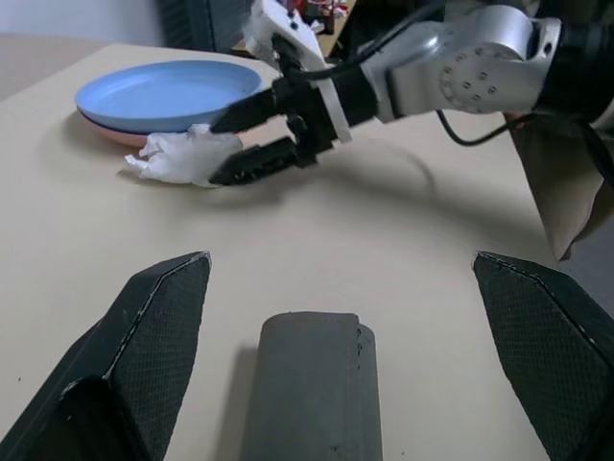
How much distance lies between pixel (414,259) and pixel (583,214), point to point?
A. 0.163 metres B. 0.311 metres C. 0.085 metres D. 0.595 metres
D. 0.595 metres
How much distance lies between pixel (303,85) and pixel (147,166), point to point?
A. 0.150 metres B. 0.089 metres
A. 0.150 metres
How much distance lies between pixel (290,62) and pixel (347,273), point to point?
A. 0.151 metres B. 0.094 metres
A. 0.151 metres
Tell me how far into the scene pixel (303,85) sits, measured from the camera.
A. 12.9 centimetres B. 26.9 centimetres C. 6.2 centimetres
B. 26.9 centimetres
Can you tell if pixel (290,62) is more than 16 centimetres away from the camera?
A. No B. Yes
B. Yes
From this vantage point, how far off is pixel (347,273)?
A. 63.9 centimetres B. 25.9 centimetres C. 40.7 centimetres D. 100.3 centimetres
B. 25.9 centimetres
